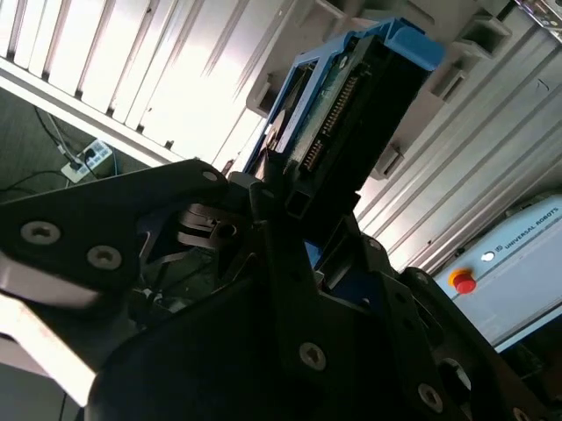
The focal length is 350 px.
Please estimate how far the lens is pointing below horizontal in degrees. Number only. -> 58
